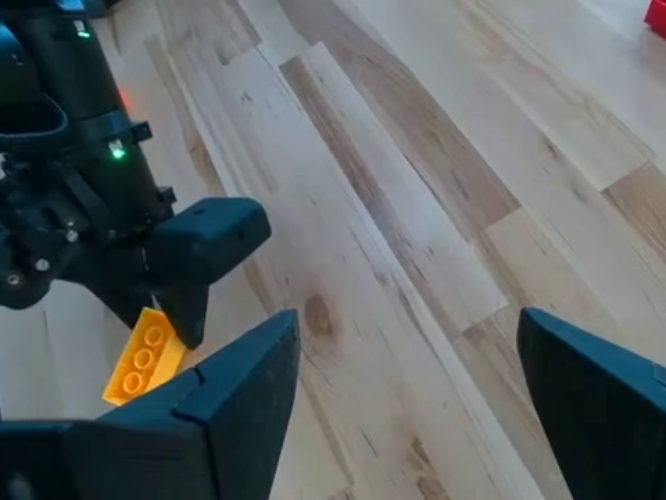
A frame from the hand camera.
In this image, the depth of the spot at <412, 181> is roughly 31.5 cm.
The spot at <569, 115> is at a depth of 29.5 cm.
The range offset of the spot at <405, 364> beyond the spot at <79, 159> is 5.1 cm.
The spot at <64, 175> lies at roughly 21.8 cm from the camera.
